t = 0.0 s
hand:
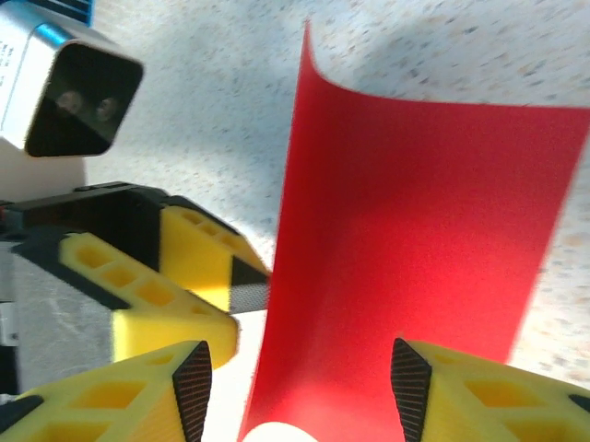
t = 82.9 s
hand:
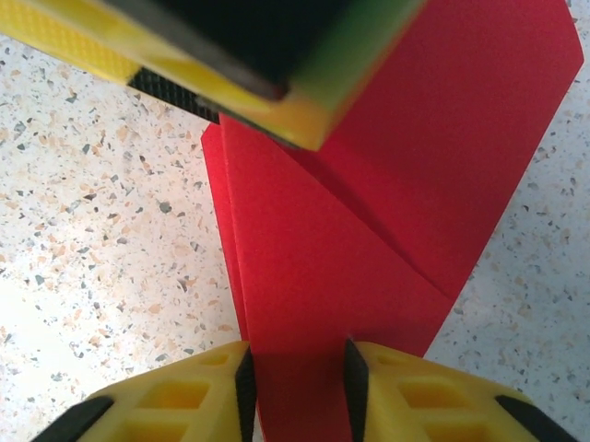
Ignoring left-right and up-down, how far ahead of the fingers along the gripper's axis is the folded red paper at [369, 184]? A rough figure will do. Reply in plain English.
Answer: Something like 35 mm.
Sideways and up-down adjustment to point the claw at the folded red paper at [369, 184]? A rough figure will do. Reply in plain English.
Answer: Go 20 mm to the right and 35 mm up.
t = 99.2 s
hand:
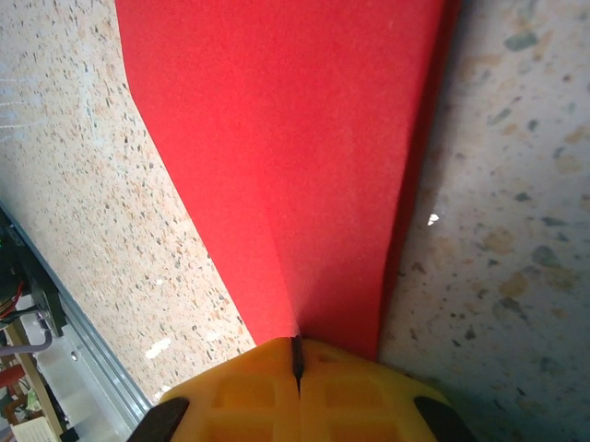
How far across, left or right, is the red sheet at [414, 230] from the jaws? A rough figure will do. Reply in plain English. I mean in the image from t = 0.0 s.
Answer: I'd say 53 mm to the right.
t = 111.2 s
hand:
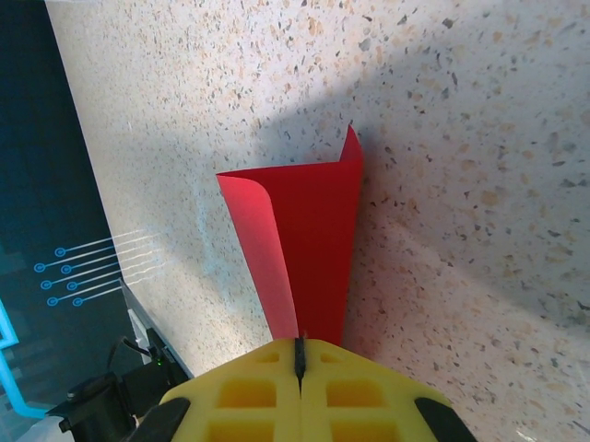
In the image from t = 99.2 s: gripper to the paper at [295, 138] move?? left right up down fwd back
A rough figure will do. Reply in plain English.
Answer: 2 mm to the left, 56 mm up and 1 mm forward to get there.
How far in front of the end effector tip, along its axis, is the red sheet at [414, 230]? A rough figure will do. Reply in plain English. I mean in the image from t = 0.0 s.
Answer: 79 mm or so.
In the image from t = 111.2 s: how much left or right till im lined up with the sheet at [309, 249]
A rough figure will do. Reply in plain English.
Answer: Looks like 3 mm to the right.
